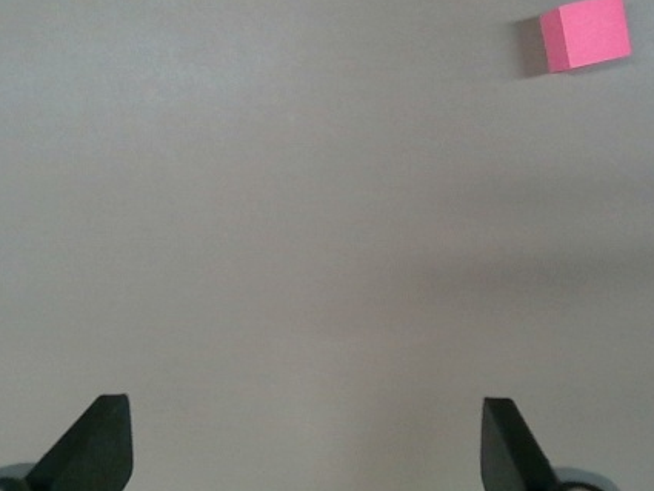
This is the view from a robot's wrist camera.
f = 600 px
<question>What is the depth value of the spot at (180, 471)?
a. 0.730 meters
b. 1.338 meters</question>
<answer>a.</answer>
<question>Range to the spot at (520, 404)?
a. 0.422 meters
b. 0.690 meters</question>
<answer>b.</answer>
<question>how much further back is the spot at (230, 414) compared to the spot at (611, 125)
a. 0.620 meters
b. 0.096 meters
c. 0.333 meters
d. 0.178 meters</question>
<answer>b.</answer>
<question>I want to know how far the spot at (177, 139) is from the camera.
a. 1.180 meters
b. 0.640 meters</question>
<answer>b.</answer>
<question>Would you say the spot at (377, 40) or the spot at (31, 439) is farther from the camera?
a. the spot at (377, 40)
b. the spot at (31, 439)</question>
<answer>b.</answer>
